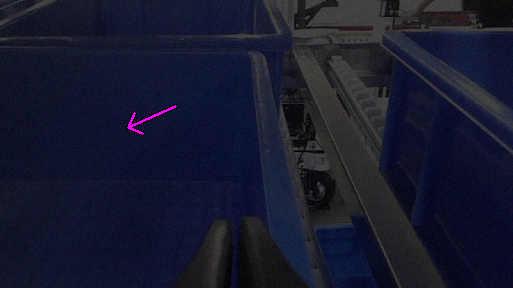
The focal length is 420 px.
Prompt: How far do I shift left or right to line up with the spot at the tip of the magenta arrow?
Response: left: 0.112 meters

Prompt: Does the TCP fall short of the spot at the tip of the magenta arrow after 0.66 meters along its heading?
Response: no

